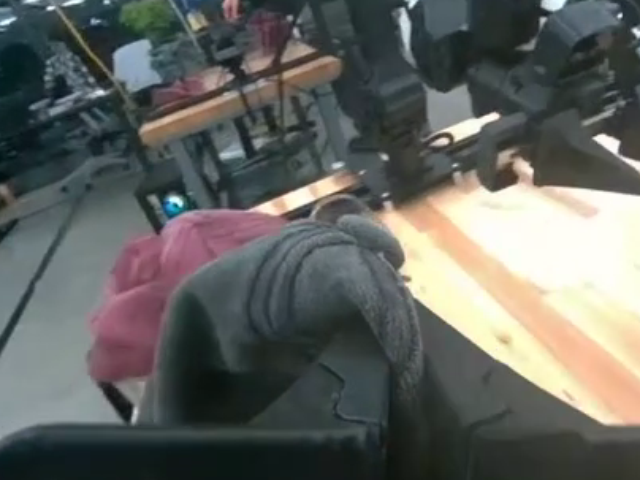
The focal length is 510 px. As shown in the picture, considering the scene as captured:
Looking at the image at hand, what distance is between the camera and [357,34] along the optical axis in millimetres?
624

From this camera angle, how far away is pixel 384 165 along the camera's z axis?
746 millimetres

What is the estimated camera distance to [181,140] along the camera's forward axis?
6.252ft

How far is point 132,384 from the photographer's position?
392 millimetres

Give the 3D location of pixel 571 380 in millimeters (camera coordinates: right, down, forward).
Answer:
(190, 107, 378)

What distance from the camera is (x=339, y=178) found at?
85.1 centimetres

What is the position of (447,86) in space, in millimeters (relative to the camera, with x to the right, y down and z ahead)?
(126, -152, 498)

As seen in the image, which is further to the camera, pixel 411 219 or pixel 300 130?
pixel 300 130

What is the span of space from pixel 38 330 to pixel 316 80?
2035 mm

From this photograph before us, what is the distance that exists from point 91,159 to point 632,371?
4937mm

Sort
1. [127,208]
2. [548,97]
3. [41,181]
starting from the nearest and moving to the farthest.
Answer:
[548,97] → [127,208] → [41,181]

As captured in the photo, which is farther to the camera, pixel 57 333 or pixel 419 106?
pixel 57 333

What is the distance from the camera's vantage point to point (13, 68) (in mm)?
4089

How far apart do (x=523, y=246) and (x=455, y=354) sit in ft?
1.650

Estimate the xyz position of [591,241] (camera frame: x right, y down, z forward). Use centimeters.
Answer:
(27.7, 0.2, 50.7)

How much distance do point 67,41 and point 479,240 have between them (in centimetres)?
445.1

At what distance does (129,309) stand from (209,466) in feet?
1.216

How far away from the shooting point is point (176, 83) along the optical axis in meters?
2.272

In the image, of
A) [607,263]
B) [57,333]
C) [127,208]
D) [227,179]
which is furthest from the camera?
[127,208]

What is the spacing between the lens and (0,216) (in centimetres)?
460.4

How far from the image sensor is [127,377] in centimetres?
38.4

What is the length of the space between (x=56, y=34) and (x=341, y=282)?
478.0 cm

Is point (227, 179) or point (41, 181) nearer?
point (227, 179)
